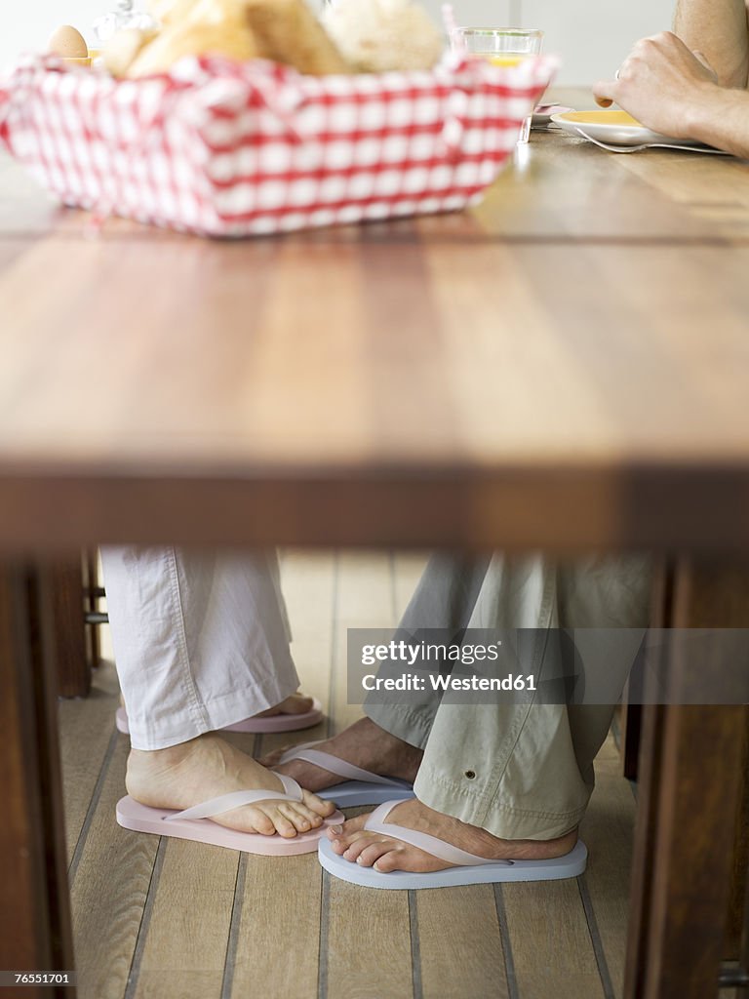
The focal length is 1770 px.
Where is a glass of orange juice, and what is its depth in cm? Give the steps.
Pixel: (499, 50)
Endpoints: (477, 28), (532, 118)
Size in pixels = √((532 - 477)² + (118 - 28)²) = 105 px
True size ≈ 12.4 cm
Depth = focal length · true size / size in pixels = 1770 · 12.4 / 105 = 209.0 cm
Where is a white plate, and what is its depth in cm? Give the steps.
Pixel: (615, 129)
Endpoints: (551, 117), (709, 147)
Size in pixels = √((709 - 551)² + (147 - 117)²) = 161 px
True size ≈ 20.3 cm
Depth = focal length · true size / size in pixels = 1770 · 20.3 / 161 = 223.2 cm
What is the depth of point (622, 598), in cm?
212.1
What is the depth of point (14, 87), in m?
1.733
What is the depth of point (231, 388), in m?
1.330
